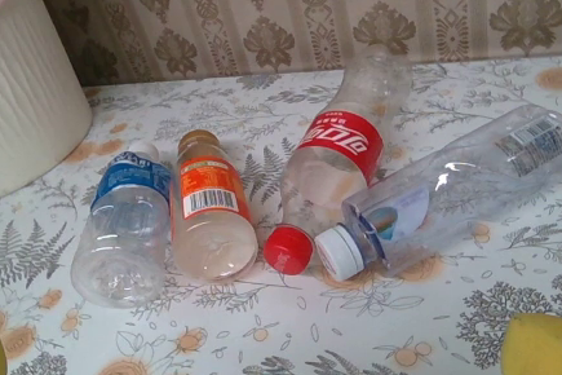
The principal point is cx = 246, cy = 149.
how far away is the red-labelled bottle from the gripper's fingertips in x, y and z? use millimeters and camera axes x right, y down, z forward, measuring from the fingertips.
(60, -26, 260)
How far and in which direction is the orange label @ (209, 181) from the gripper's fingertips? Give it as x, y, z in millimeters using camera axes x right, y down, z forward.
(-28, -13, 271)
